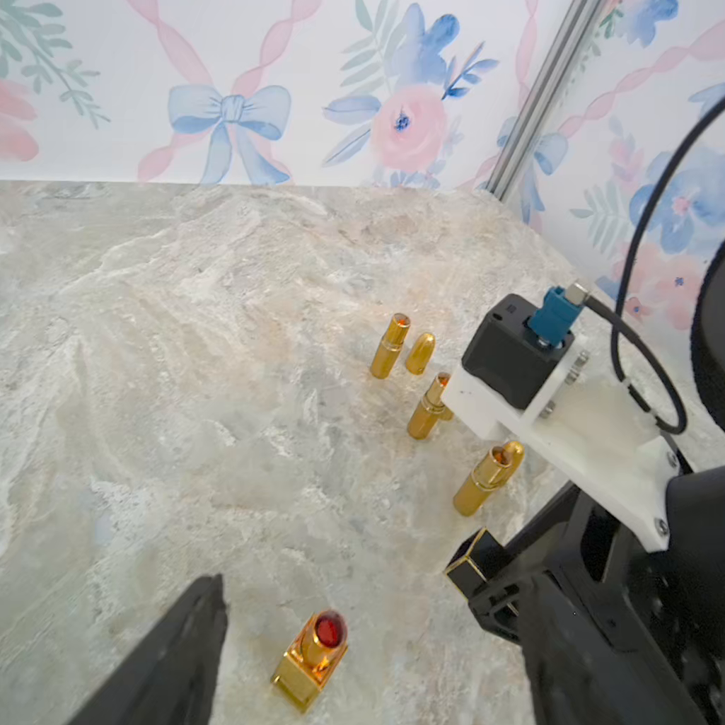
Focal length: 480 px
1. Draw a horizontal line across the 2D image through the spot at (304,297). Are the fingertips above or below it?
below
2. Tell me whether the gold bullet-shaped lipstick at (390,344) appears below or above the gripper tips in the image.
above
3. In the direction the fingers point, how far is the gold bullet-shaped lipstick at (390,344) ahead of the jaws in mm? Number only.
294
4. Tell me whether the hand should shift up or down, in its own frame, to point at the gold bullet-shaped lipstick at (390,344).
down
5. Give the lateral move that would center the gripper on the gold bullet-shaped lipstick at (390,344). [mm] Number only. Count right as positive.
14
